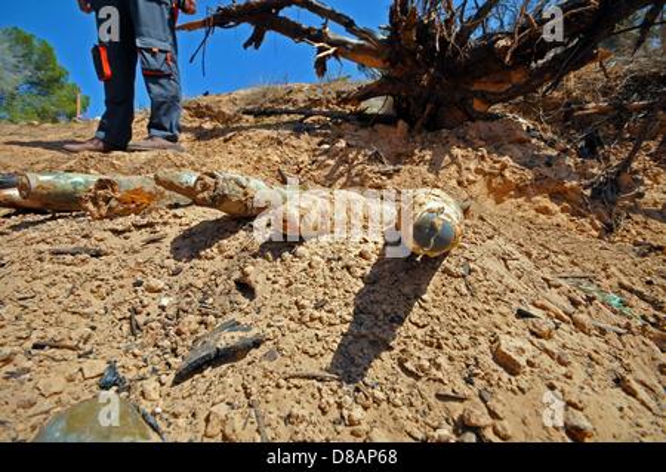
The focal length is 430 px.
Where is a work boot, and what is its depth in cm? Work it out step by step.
Pixel: (91, 147)
Edge pixels: (62, 147), (123, 150)
Size in the image = √((123 - 62)² + (150 - 147)²) = 61 px
Actual size ≈ 27.1 cm
Distance = focal length · actual size / size in the image = 430 · 27.1 / 61 = 191.0 cm
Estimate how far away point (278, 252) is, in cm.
114.4
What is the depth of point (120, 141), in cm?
192.7
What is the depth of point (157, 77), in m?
1.86
